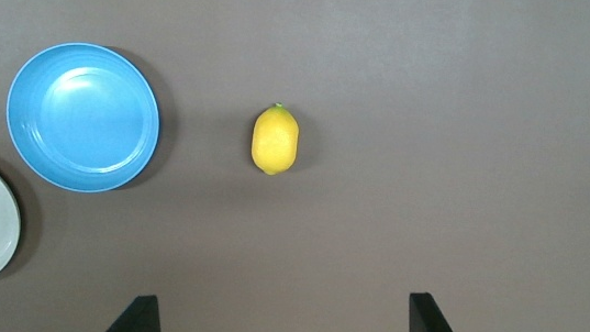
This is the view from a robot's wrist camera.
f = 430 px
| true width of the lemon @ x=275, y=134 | 6 centimeters |
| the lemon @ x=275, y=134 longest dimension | 9 centimeters |
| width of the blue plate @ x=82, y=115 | 20 centimeters |
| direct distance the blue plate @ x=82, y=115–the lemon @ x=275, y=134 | 27 centimeters |
